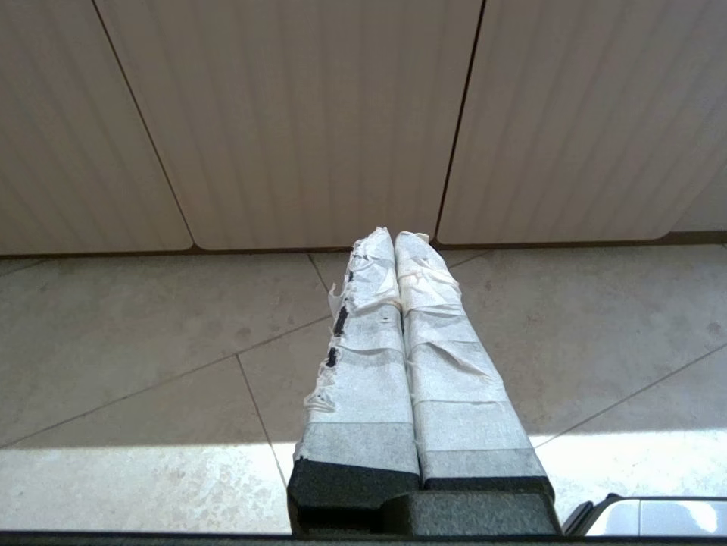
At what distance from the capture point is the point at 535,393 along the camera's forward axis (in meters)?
0.791

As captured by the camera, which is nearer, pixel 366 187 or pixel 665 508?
pixel 665 508

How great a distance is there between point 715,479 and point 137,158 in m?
0.957

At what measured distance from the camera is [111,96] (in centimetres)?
62.2

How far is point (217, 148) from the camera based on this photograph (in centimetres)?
69.9

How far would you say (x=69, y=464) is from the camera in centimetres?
71.1

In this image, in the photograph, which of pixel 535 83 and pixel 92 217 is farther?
pixel 92 217

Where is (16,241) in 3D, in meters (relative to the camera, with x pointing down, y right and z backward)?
(-0.055, -0.608, -0.847)

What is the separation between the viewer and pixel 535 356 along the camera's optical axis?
2.723 ft

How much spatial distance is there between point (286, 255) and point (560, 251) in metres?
0.532

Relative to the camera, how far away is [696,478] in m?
0.716

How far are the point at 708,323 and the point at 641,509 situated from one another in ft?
1.833

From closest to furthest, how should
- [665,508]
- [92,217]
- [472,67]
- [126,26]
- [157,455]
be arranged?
[665,508] < [126,26] < [472,67] < [157,455] < [92,217]

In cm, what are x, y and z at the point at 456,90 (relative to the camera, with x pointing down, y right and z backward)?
(-23.5, 12.0, -64.2)

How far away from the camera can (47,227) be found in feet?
2.690

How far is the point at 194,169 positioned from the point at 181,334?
29.0cm

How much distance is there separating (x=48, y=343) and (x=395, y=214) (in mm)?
631

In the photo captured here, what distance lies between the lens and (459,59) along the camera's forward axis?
1.990 feet

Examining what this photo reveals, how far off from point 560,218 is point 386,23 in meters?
0.472

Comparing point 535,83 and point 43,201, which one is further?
point 43,201

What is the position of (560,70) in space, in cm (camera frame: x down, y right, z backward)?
(-25.4, 24.7, -62.5)

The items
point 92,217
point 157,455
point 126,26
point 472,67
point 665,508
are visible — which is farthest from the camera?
point 92,217

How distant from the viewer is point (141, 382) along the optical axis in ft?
2.588
